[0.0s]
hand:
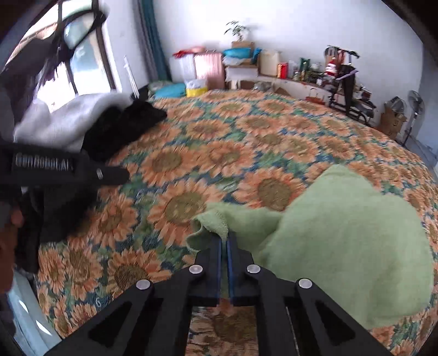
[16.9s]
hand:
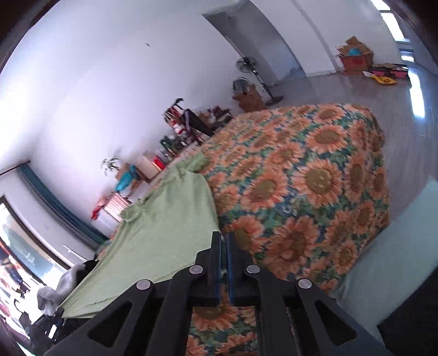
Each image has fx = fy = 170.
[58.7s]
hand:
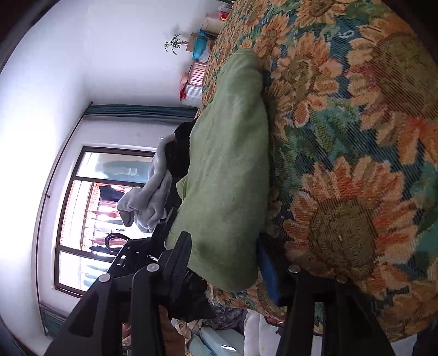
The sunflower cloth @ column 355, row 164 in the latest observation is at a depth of 0.058 m.
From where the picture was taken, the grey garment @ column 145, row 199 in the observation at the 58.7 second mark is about 0.367 m away.
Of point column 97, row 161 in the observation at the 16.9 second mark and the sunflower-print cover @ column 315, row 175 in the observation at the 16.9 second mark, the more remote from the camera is point column 97, row 161 in the observation at the 16.9 second mark.
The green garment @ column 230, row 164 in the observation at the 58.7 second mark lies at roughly 0.117 m from the camera.
